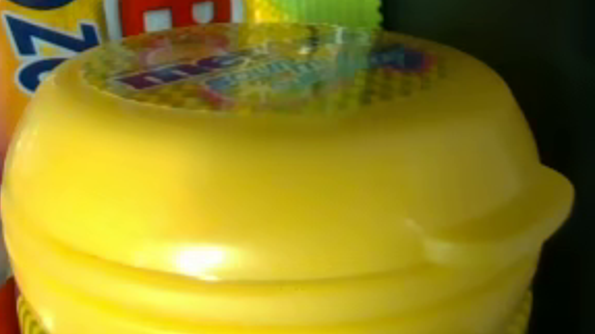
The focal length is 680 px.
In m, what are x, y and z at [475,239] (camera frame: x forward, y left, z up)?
(0.064, -0.017, -0.007)

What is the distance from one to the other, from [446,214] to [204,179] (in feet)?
0.075

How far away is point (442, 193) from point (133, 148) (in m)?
0.029

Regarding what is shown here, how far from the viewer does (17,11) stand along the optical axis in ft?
0.353

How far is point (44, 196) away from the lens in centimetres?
6.4

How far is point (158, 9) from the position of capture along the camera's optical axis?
117 mm

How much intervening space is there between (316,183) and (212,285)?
1.2 cm

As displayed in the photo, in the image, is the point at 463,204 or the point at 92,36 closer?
the point at 463,204

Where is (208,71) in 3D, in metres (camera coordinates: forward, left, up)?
(0.079, 0.011, 0.011)

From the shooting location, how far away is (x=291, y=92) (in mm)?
72

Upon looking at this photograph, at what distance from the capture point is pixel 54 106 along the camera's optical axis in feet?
0.226

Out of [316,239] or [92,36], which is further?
[92,36]

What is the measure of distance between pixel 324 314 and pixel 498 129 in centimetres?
2.9

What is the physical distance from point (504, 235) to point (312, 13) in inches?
2.90

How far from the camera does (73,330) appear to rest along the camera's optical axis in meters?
0.062

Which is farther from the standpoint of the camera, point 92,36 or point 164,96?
point 92,36

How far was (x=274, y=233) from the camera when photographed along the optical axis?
0.057 meters

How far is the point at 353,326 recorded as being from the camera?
2.28 inches

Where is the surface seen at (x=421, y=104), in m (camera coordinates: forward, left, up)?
(0.070, -0.013, 0.006)

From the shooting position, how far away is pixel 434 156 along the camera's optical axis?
65 mm
